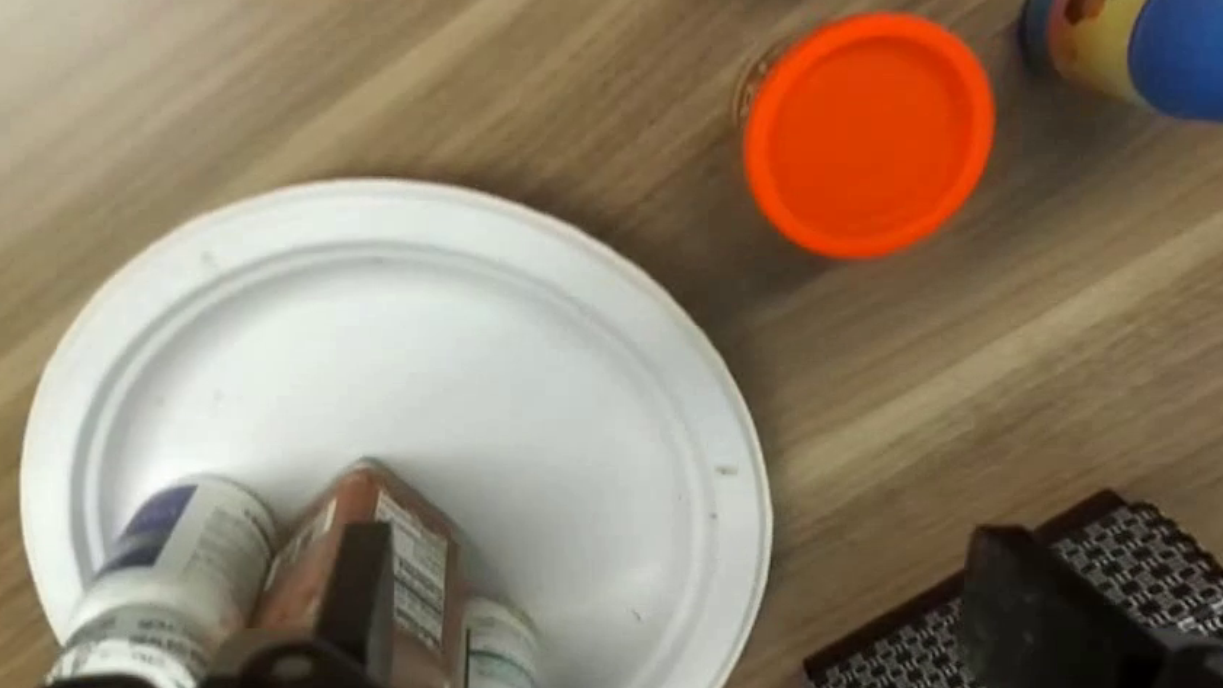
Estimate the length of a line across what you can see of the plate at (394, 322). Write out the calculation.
True span ≈ 20.8 cm
Edge pixels: (55, 353), (768, 557)
Span in pixels = √((768 − 55)² + (557 − 353)²) = 742 px
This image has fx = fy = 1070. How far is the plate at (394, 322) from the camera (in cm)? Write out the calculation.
Distance = focal length × true span ÷ span in pixels = 1070 × 20.8 ÷ 742 = 30.0 cm
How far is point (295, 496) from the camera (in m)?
0.327
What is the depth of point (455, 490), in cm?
32.5
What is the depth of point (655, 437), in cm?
31.0
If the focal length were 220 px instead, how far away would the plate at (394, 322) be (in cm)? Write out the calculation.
Distance = focal length × true span ÷ span in pixels = 220 × 20.8 ÷ 742 = 6.2 cm
